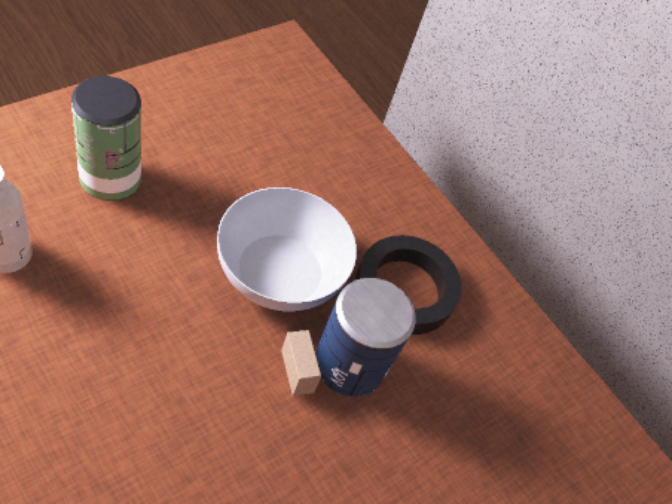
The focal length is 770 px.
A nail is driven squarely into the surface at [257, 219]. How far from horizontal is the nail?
37°
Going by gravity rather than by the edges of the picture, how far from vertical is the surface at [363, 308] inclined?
90°
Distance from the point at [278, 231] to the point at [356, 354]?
8.4 in
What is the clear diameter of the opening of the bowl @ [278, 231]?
5.6 in
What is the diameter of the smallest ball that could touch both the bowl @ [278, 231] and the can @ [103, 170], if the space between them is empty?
4.3 in
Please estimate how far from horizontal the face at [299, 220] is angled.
53°
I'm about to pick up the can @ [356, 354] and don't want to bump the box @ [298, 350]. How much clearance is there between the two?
0.3 in
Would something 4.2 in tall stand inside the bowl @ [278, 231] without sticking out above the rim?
No
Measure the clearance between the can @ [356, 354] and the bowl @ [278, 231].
0.8 in
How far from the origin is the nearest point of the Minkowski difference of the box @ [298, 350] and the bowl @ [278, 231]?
1.0 in
